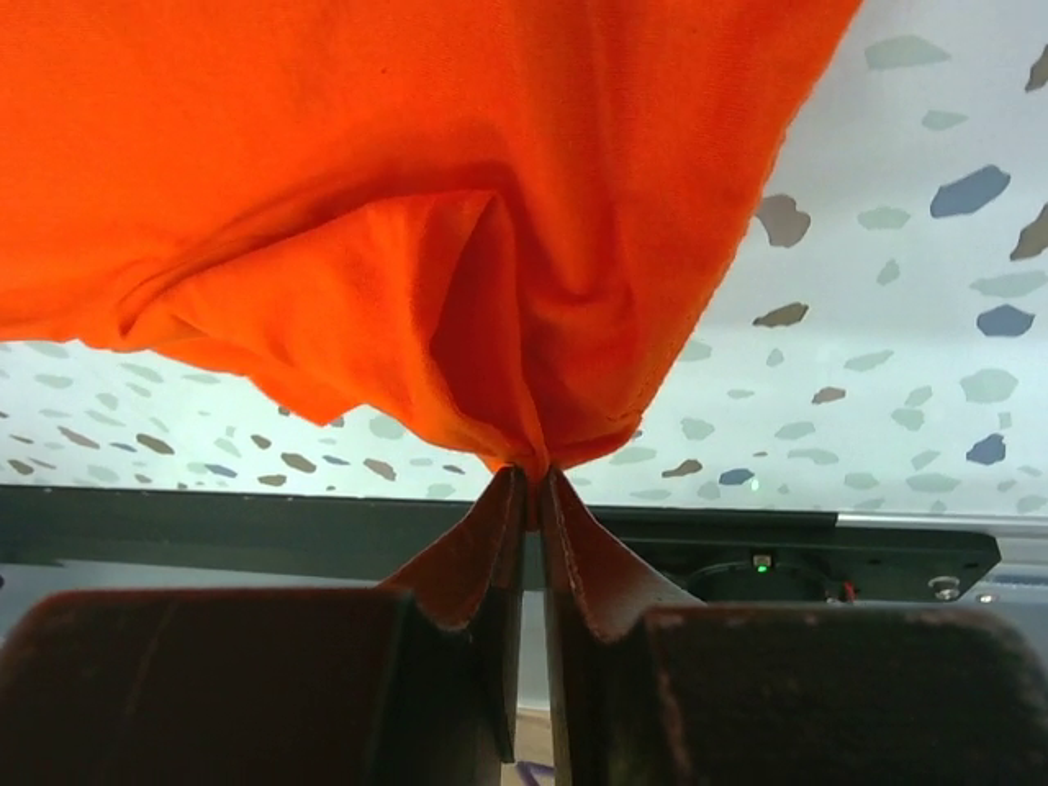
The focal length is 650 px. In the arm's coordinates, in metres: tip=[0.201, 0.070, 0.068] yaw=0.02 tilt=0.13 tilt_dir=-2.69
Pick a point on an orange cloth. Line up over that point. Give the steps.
Orange cloth: at (460, 216)
Going straight down, the gripper lands at: (539, 424)
Error right in the picture ≈ -0.022 m
Error up in the picture ≈ 0.034 m
Picture right, in the arm's axes = (cos(yaw), sin(yaw)) = (cos(0.02), sin(0.02)) = (1.000, 0.020)
Picture up, in the arm's axes = (-sin(yaw), cos(yaw)) = (-0.020, 1.000)
Move = error right × picture right + error up × picture up = -0.022 × (1.000, 0.020) + 0.034 × (-0.020, 1.000) = (-0.023, 0.034) m
New position = tip + move = (0.201, 0.070) + (-0.023, 0.034) = (0.178, 0.104) m
Distance to move = √((-0.023)² + 0.034²) = 0.041 m
Lined up to begin with (within 0.02 m)? 0.041 ≥ 0.02, so no
